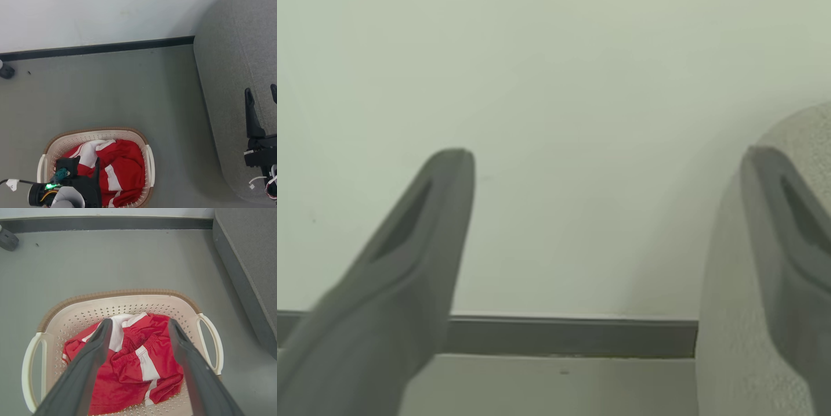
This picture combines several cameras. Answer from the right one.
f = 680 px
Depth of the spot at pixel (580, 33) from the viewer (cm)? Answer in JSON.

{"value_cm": 50.0}

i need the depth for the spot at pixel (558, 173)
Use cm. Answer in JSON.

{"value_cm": 57.7}

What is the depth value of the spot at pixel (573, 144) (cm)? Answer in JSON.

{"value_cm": 55.8}

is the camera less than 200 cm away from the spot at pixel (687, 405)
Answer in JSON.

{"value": true}

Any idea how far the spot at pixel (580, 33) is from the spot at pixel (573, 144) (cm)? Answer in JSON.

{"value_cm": 9.8}

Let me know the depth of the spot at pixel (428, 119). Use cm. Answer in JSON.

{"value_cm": 56.4}

